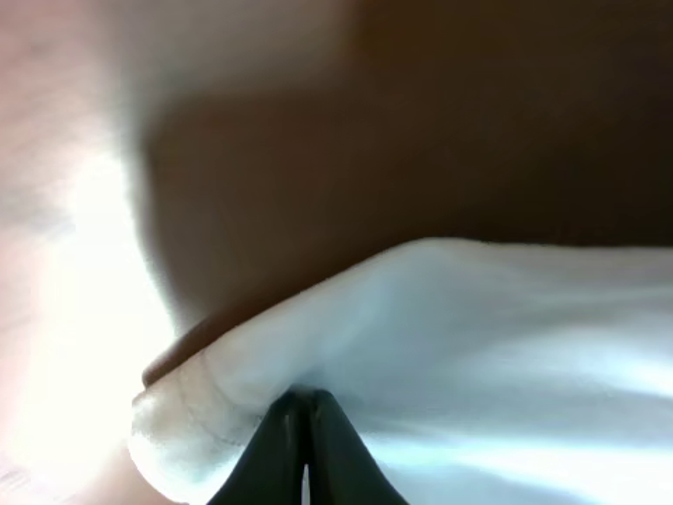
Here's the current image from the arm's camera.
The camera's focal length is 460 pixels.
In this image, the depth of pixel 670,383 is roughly 0.093 m.
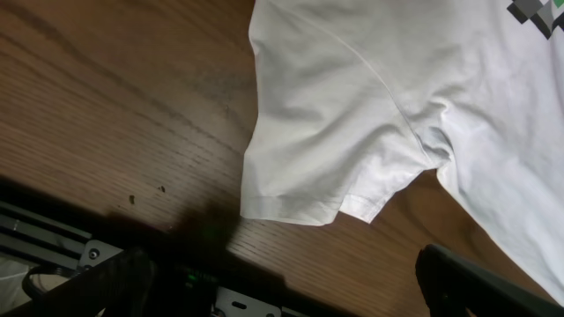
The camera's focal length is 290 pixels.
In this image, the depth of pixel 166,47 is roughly 0.236 m.
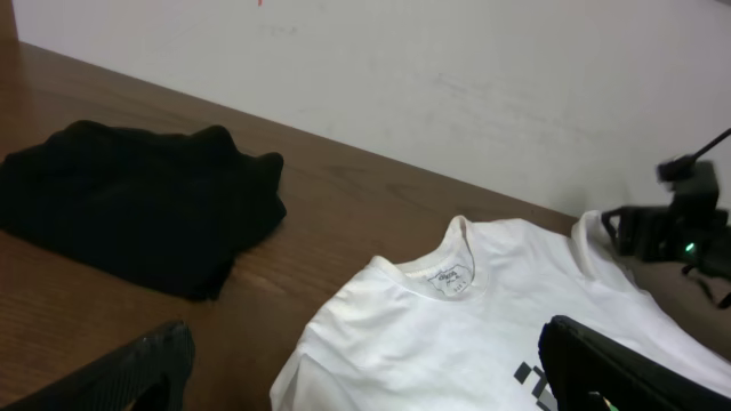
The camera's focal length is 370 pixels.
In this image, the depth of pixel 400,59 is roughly 0.540 m.
